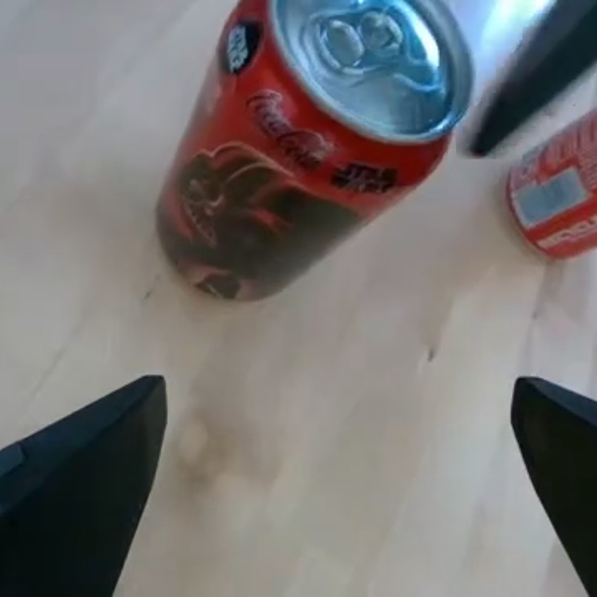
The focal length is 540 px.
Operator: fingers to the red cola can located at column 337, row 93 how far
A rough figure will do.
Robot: 6 cm.
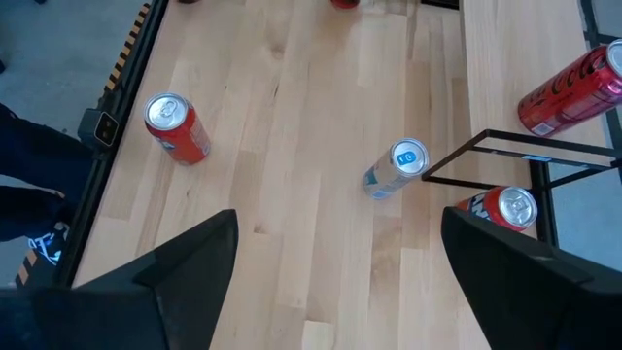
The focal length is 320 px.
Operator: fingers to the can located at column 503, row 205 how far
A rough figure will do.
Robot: 39 cm.
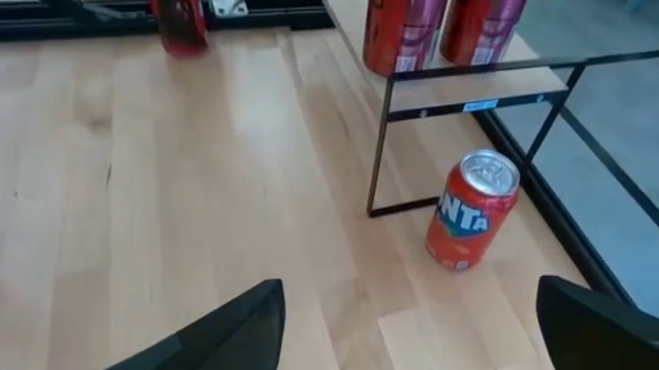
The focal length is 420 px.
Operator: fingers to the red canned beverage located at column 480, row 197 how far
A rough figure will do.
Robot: 27 cm.
